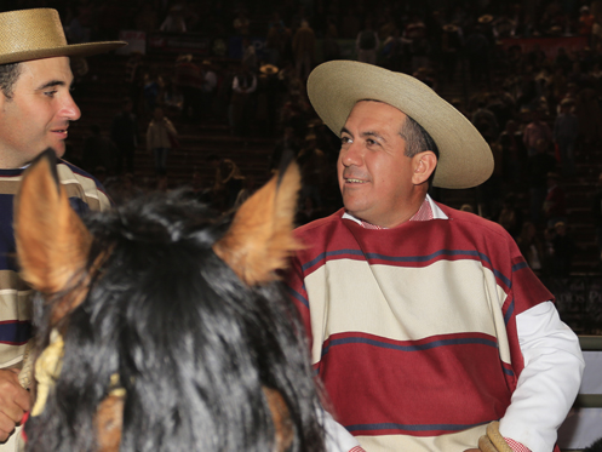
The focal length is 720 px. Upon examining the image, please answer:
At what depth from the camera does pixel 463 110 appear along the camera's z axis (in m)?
15.7

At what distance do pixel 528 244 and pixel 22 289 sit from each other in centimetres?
1004

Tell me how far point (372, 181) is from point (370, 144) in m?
0.15

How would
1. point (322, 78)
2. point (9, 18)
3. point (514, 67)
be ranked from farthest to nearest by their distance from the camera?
point (514, 67) → point (322, 78) → point (9, 18)

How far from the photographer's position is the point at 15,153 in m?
2.26

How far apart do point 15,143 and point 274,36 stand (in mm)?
17434

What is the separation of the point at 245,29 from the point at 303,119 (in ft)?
24.2

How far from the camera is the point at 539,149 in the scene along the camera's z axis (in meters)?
13.4

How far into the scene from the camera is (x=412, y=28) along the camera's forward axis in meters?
19.1

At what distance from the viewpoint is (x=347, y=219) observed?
8.55ft

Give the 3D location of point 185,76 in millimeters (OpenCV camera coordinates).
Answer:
(-2700, -3496, 16796)

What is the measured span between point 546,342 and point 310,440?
1566 mm

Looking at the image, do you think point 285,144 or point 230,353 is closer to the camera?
point 230,353

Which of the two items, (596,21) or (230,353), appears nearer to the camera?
(230,353)

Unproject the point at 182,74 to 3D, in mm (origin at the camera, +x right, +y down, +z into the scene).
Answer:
(-2772, -3536, 16714)

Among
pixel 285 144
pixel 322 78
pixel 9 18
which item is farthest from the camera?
pixel 285 144

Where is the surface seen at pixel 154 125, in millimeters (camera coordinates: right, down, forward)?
(-2837, -1947, 13833)

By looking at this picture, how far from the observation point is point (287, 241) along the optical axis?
1111 mm

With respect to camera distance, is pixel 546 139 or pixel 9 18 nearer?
pixel 9 18

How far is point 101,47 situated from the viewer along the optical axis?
8.27 ft

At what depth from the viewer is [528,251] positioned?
11100mm

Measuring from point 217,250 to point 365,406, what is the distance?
1339mm

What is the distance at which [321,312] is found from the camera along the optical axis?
7.75 ft
